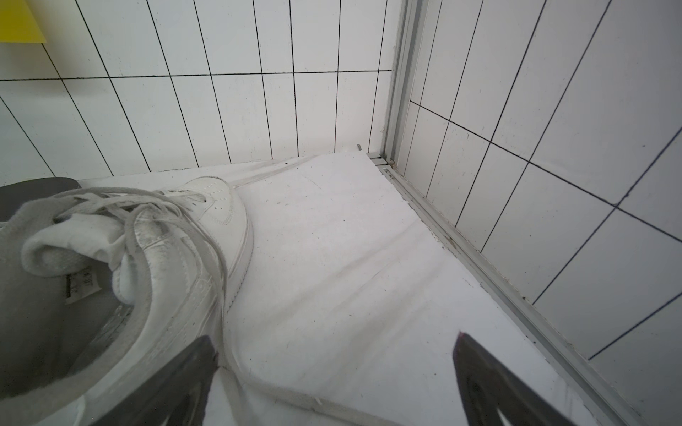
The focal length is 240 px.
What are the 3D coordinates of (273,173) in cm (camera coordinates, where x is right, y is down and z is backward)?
(-10.4, -6.7, -42.7)

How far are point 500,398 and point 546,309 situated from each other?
26.9cm

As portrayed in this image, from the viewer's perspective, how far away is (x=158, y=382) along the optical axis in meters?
0.071

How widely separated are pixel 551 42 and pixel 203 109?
0.447 meters

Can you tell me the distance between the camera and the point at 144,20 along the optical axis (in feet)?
1.043

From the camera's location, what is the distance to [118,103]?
352 mm

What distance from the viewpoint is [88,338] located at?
0.165m

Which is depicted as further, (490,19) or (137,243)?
(490,19)

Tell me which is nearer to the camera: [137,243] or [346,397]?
[137,243]

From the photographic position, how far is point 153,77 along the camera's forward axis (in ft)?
1.146

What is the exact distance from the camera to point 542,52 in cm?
23.5

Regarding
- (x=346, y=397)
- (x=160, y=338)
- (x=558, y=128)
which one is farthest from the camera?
(x=558, y=128)

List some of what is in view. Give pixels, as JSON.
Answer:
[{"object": "loose lace", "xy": [258, 387]}]

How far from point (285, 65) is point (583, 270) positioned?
0.448 metres

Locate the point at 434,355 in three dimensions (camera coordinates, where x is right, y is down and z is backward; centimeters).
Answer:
(8.5, 10.9, -19.5)

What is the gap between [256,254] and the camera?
276mm

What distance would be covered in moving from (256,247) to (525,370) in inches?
10.73

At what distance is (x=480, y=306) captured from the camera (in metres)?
0.232
